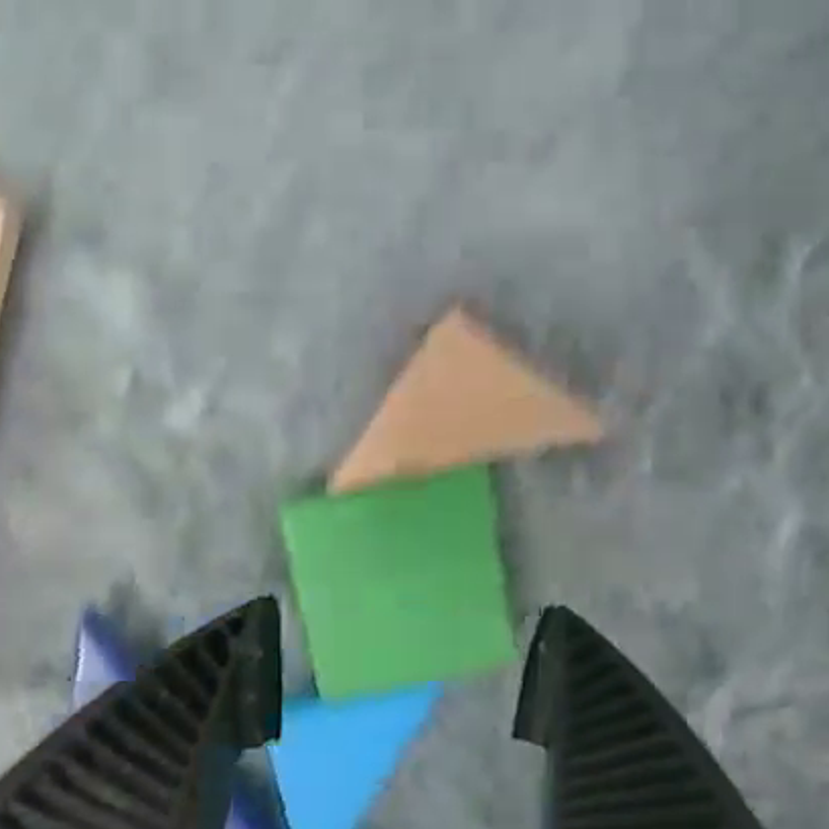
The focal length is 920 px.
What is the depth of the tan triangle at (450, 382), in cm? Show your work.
True size ≈ 2.4 cm
Opposite edges: (439, 323), (466, 462)
Size in pixels = √((466 − 439)² + (462 − 323)²) = 142 px
Depth = focal length × true size / size in pixels = 920 × 2.4 / 142 = 15.5 cm
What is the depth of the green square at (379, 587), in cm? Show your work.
True size ≈ 3.6 cm
Opposite edges: (299, 603), (502, 564)
Size in pixels = √((502 − 299)² + (603 − 564)²) = 207 px
Depth = focal length × true size / size in pixels = 920 × 3.6 / 207 = 16.0 cm
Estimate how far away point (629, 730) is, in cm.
10.2
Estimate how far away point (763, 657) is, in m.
0.17
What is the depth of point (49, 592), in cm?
17.0
